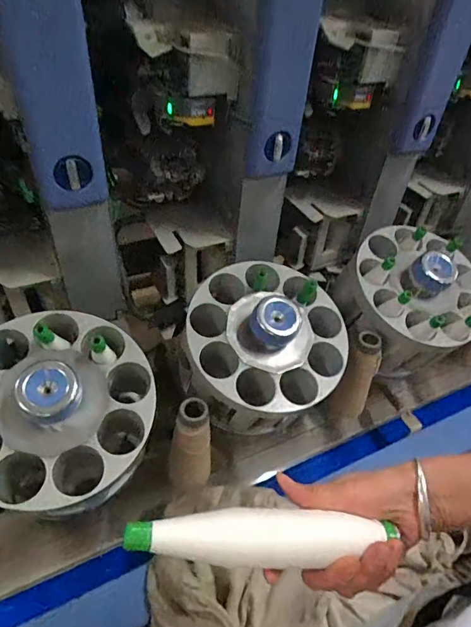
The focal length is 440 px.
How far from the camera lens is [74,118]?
1.719ft

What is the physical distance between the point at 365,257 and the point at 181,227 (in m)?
0.335

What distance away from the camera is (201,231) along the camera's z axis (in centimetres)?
80.4

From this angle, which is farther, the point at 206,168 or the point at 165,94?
the point at 206,168

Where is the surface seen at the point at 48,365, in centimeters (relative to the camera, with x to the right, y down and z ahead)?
(-21.6, 6.0, 50.4)

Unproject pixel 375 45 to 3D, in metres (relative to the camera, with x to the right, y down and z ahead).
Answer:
(0.253, -0.482, 0.786)

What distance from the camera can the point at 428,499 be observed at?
0.345 m

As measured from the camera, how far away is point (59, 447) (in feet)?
1.694

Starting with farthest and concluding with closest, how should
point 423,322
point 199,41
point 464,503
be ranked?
point 423,322, point 199,41, point 464,503

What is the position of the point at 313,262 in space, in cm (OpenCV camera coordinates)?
(18.9, -12.5, 105.8)

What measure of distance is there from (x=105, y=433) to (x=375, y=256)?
54.9 cm

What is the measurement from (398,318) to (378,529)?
467 millimetres

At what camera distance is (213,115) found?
66.5 cm

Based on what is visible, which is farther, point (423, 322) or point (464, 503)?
point (423, 322)

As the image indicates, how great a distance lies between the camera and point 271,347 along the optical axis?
0.628 metres

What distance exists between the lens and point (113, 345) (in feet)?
1.945

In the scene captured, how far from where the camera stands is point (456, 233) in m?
1.212

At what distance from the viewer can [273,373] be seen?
628mm

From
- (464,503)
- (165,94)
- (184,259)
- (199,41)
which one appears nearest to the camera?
(464,503)

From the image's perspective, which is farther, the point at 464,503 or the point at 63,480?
the point at 63,480

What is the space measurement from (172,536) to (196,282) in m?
0.604

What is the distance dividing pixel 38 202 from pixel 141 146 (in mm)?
189

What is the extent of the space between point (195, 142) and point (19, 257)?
0.331m
